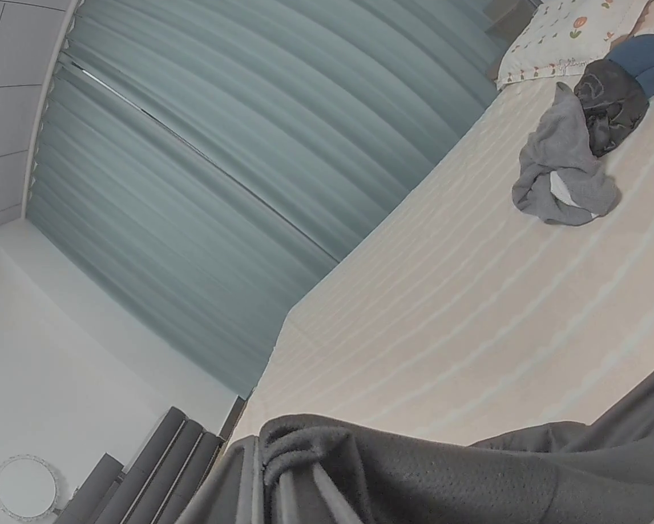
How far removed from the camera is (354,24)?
4.308 feet

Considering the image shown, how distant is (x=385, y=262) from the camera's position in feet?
3.29

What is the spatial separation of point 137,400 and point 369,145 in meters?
2.66

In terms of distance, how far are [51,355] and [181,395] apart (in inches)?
48.99

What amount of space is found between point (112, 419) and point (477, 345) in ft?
8.80

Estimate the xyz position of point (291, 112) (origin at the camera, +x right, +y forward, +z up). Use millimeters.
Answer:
(-167, 1527, 817)

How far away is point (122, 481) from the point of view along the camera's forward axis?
4.453 feet

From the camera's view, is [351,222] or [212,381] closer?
[351,222]

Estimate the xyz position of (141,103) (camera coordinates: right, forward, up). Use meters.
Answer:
(-1.133, 1.532, 1.054)

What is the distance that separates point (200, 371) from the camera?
95.11 inches

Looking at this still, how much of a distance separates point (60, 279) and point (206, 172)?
1.75 m

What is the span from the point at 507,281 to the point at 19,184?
334.6 cm

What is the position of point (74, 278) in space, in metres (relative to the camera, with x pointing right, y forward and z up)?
(-2.256, 2.045, -0.110)

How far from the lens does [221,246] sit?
1.90 metres

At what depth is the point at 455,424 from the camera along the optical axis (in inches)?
14.35

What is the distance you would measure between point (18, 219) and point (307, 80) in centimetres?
294.9

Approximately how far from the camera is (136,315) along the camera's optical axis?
7.467ft

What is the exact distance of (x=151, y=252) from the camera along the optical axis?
1.98m

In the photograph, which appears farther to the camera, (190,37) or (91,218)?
(91,218)

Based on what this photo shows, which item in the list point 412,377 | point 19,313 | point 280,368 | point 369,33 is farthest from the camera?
point 19,313

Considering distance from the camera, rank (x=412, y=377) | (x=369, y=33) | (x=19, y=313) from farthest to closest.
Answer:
(x=19, y=313) → (x=369, y=33) → (x=412, y=377)

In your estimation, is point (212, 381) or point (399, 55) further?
point (212, 381)

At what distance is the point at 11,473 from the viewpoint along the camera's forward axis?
972 millimetres
